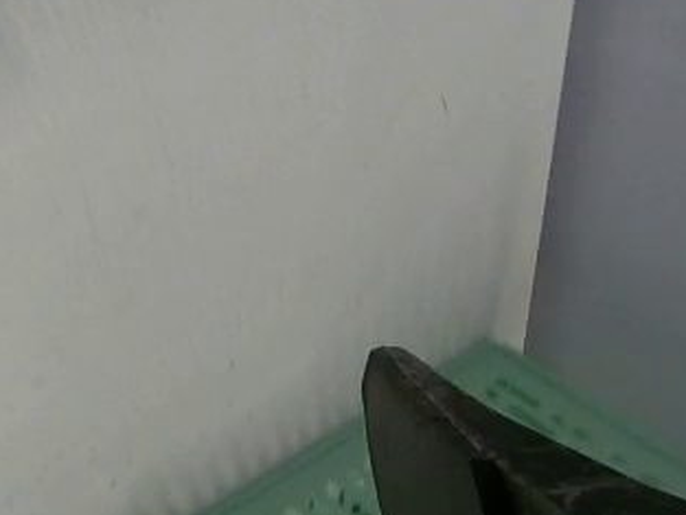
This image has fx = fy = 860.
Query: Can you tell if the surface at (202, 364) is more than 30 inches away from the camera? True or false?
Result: false
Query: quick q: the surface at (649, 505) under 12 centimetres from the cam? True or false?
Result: true
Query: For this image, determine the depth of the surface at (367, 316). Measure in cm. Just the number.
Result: 37.8
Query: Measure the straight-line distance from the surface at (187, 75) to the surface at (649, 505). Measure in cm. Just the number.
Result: 18.5
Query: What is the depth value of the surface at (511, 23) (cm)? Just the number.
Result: 34.8
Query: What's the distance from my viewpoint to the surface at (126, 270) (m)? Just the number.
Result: 0.255
